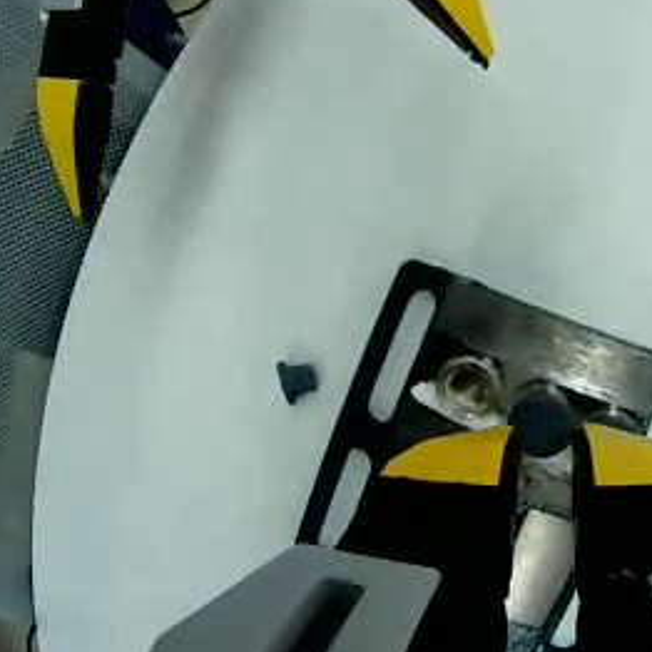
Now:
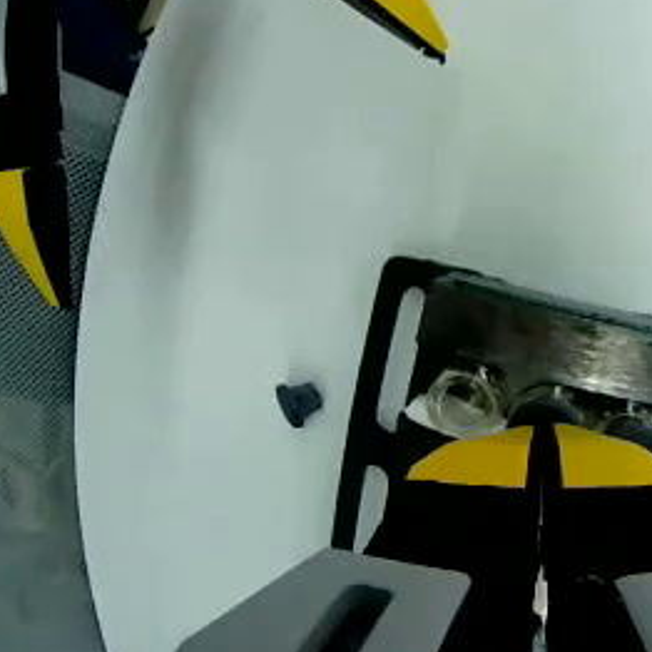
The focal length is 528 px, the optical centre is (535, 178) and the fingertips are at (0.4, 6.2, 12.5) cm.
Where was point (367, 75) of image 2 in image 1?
[405, 84]
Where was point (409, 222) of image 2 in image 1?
[425, 228]
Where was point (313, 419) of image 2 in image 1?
[306, 399]
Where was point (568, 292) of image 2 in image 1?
[562, 311]
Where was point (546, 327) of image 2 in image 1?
[548, 330]
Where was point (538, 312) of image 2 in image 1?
[542, 317]
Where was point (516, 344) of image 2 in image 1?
[517, 343]
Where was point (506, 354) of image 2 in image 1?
[507, 351]
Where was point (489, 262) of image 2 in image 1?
[495, 276]
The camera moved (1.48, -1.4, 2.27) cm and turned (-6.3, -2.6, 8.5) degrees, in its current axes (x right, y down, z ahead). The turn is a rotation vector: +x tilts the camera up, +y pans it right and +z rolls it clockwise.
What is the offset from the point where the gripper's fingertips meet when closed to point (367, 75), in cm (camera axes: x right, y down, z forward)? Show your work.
Same point in image 1: (405, 84)
Lens distortion: too large to triangulate
Depth by eye: about 21.1 cm
Right of the camera: about -7.1 cm
Down from the camera: about -4.3 cm
Offset = (right, down, depth) - fingertips = (-7.1, -4.3, 21.1) - (0.4, 6.2, 12.5) = (-7.5, -10.5, 8.6) cm
Between the fingers? no
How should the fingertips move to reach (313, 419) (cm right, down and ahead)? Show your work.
Same point in image 1: (306, 399)
Lens distortion: large, but it mostly cancels out here
Corrected for the turn = (306, 399) rotated by (6.3, 2.6, -8.5) degrees = (371, 358)
Disparity in y = 358 - 419 = -61 px
Pixels from centre = 358 - 178 = 180 px
Depth = (focal length * move down - pixels from centre * move ahead) / disparity = (528 * (-1.4) - 180 * 2.27) / (-61) = (-739.2 - 408.6) / (-61) = -1147.8 / (-61) = 18.8 cm
Right of the camera: about -9.2 cm
Down from the camera: about 9.9 cm
Offset = (right, down, depth) - fingertips = (-9.2, 9.9, 18.8) - (0.4, 6.2, 12.5) = (-9.6, 3.7, 6.3) cm
Between the fingers? no
